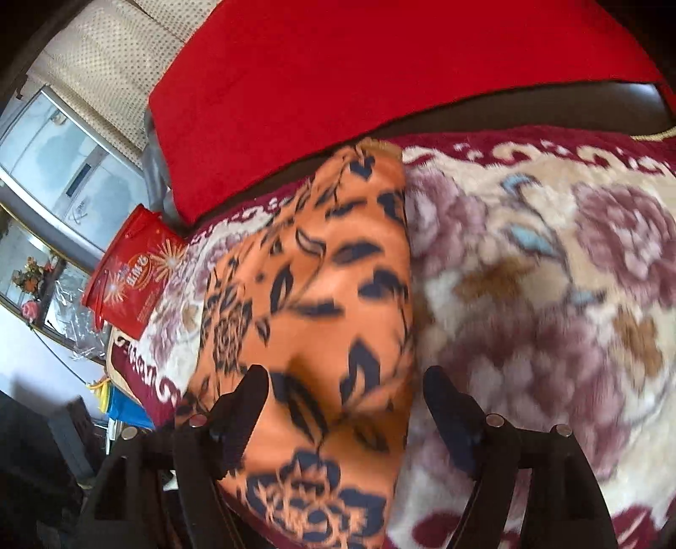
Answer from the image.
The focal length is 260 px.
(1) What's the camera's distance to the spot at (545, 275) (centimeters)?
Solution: 13.5
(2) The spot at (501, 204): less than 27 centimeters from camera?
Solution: yep
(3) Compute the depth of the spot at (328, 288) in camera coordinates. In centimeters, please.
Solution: 14.4
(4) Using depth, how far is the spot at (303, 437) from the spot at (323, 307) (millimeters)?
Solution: 69
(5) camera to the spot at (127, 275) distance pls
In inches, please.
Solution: 19.5
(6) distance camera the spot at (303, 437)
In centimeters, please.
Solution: 11.1
